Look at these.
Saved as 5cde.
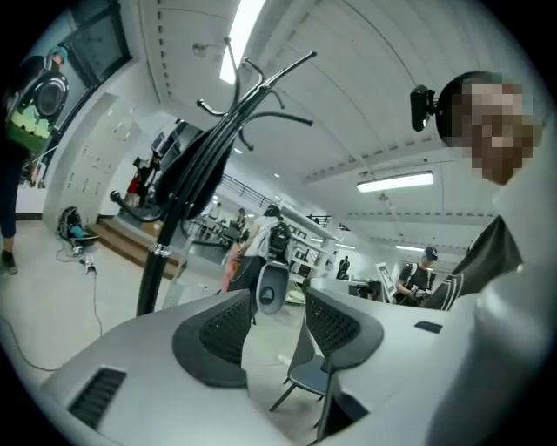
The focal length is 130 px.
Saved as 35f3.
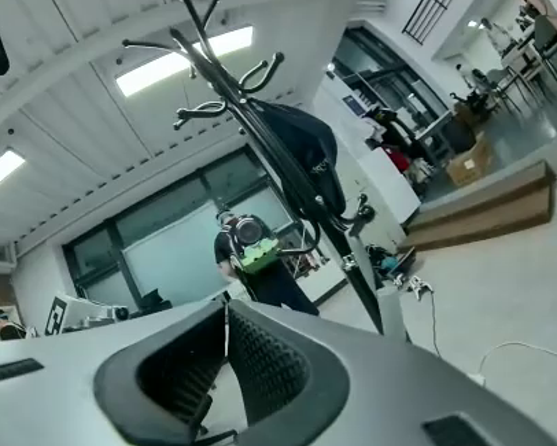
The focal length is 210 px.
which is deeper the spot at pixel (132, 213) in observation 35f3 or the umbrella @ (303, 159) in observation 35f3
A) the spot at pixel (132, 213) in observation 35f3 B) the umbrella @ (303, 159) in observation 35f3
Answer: A
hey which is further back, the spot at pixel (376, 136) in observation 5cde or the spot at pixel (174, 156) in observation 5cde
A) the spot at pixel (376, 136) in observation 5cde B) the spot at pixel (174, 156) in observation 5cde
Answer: B
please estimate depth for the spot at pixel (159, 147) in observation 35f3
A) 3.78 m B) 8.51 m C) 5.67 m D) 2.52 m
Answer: D
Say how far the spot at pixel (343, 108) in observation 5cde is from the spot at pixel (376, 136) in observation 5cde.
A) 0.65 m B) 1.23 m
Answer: A
